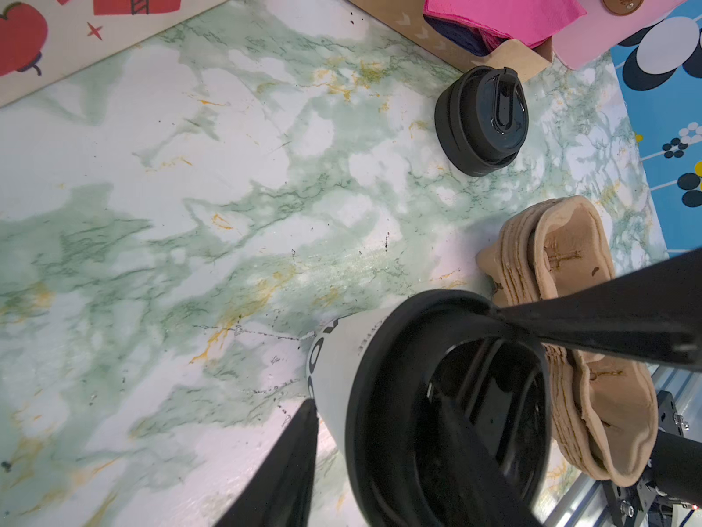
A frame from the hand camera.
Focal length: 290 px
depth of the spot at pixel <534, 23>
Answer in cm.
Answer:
roughly 26.8 cm
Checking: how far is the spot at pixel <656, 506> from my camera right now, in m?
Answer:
roughly 0.323 m
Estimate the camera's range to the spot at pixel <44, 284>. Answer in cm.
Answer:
roughly 15.4 cm
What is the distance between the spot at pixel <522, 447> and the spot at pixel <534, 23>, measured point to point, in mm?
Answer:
roughly 352 mm
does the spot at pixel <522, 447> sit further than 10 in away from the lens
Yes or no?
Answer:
no
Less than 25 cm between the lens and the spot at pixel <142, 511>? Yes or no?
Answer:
yes
